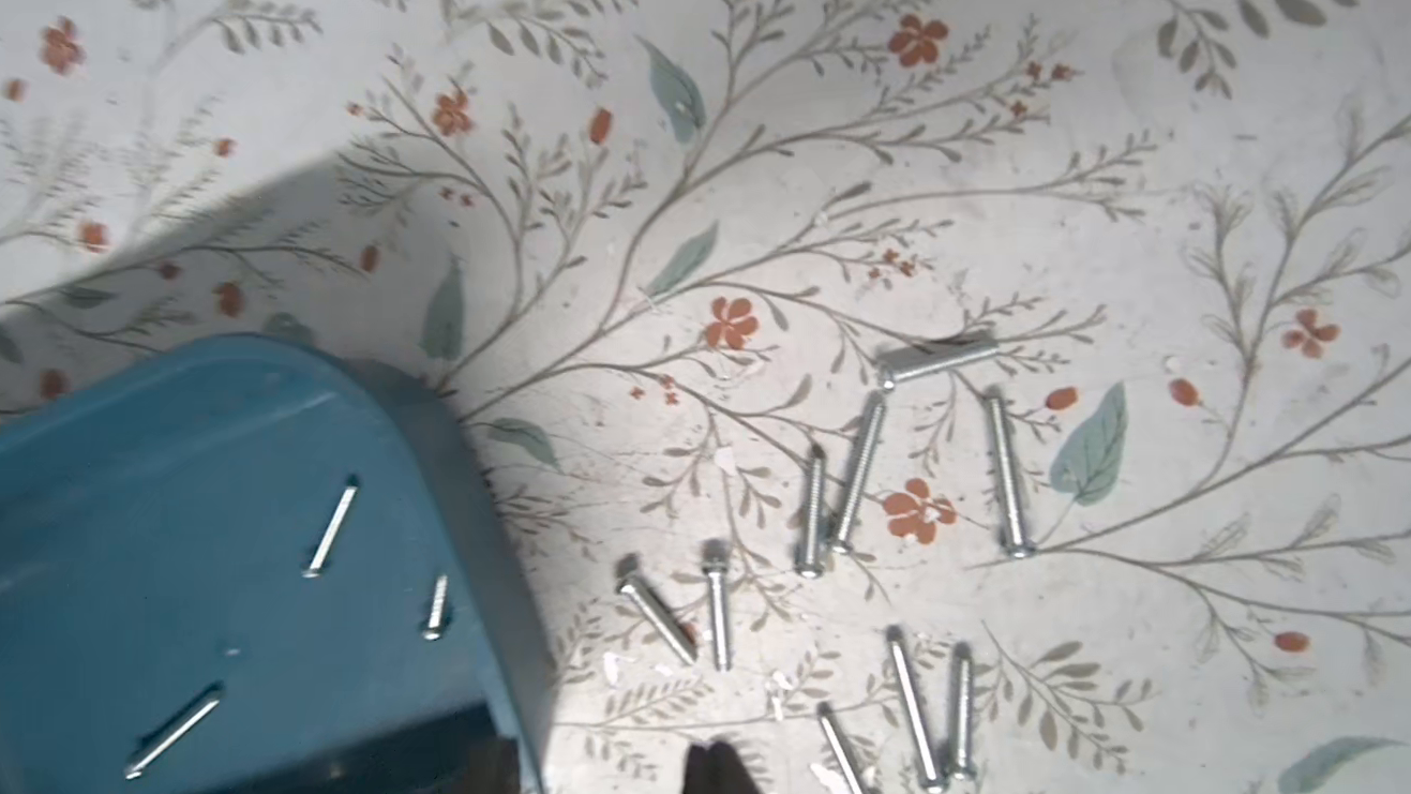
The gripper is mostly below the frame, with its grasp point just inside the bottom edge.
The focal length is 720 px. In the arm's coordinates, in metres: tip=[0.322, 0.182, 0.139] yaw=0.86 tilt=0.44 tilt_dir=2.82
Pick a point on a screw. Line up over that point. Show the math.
Screw: pixel (879, 405)
Going straight down, the gripper lands at: (687, 514)
Error right in the picture: about 0.056 m
Error up in the picture: about 0.034 m
Picture right, in the arm's axes = (cos(yaw), sin(yaw)) = (cos(0.86), sin(0.86)) = (0.652, 0.758)
Picture up, in the arm's axes = (-sin(yaw), cos(yaw)) = (-0.758, 0.652)
Move = error right * picture right + error up * picture up = 0.056 * (0.652, 0.758) + 0.034 * (-0.758, 0.652) = (0.011, 0.065) m
Target = tip + move = (0.322, 0.182) + (0.011, 0.065) = (0.333, 0.247) m
Distance to move = sqrt(0.011^2 + 0.065^2) = 0.066 m
Lined up already (within 0.02 m)? 0.066 >= 0.02, so no
